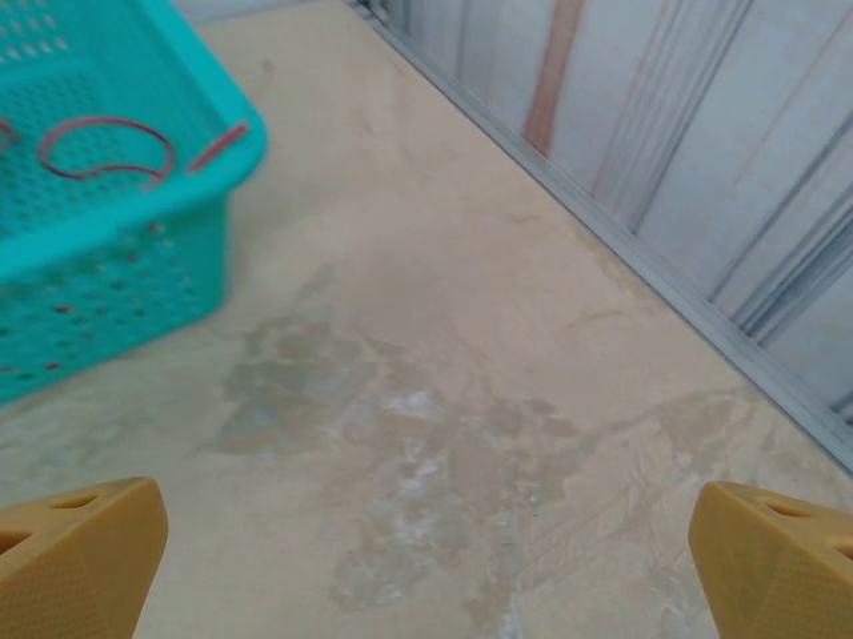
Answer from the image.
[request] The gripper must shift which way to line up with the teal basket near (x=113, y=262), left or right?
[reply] left
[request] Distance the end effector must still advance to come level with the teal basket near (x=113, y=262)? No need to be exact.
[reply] 11 cm
